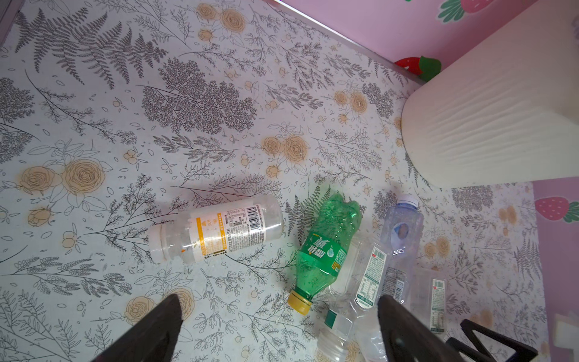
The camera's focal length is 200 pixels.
Query: Is the Euclidean distance from the gripper fingertips to the green bottle at (324, 249) greater than 50 cm? Reply YES or NO.
Result: NO
Query: Judging by the picture, is the white label at (366, 293) right of the gripper or left of it?
Result: right
